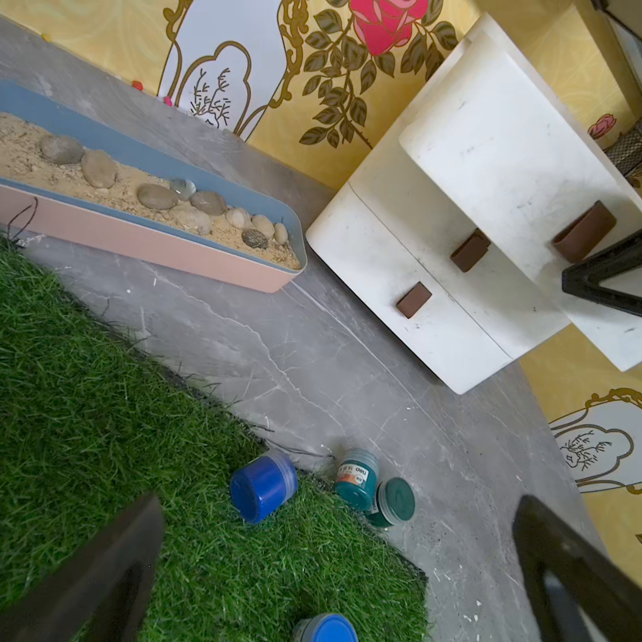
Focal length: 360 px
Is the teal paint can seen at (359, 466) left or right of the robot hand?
right
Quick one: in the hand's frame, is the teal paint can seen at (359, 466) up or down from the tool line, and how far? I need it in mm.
151 down
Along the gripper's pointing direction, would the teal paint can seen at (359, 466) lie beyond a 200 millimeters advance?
No.
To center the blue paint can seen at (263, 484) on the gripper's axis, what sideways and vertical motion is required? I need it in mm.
44 to the left; 107 down
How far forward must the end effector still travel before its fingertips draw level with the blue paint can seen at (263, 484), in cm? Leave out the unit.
9.5
